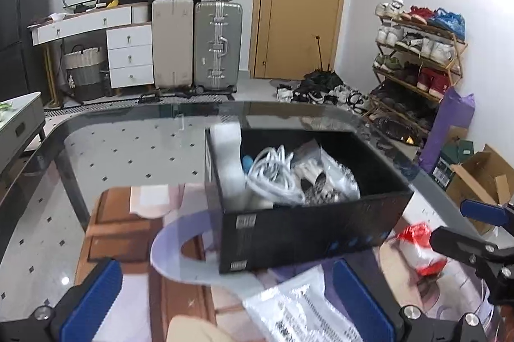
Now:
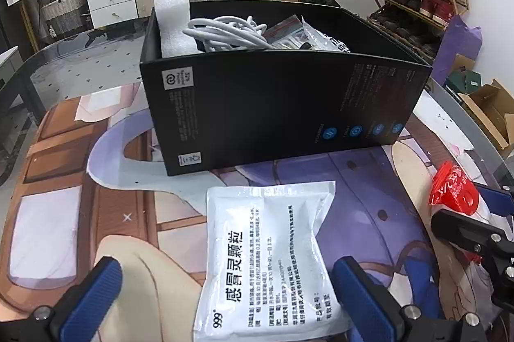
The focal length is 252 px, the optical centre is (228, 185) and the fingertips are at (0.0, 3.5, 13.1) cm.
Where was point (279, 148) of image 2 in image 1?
[298, 257]
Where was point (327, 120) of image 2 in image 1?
[333, 238]
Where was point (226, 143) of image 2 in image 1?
[264, 255]
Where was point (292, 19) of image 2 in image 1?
[311, 143]
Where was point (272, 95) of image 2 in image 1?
[300, 229]
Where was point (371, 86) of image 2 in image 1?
[366, 215]
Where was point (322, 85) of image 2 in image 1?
[333, 221]
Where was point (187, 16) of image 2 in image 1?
[238, 149]
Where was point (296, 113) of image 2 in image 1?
[314, 237]
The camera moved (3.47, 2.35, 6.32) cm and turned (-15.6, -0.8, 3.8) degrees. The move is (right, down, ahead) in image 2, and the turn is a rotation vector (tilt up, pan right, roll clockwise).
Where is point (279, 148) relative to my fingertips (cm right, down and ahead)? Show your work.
In image 1: (298, 257)
Lens distortion: too large to triangulate
Depth by eye ~ 14.9 cm
Right of the camera = (x - centre x) * depth / focal length = (279 - 228) * 14.9 / 252 = 3.0 cm
Down from the camera = (y - centre y) * depth / focal length = (148 - 185) * 14.9 / 252 = -2.2 cm
Offset = (right, down, depth) - fingertips = (3.0, -2.2, 14.9) - (0.0, 3.5, 13.1) = (3.0, -5.7, 1.8) cm
Between the fingers? no
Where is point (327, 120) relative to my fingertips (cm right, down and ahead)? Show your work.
In image 1: (333, 238)
Lens distortion: too large to triangulate
Depth by eye ~ 13.6 cm
Right of the camera ~ 5.8 cm
Down from the camera ~ -3.8 cm
Offset = (right, down, depth) - fingertips = (5.8, -3.8, 13.6) - (0.0, 3.5, 13.1) = (5.8, -7.3, 0.5) cm
Between the fingers? no
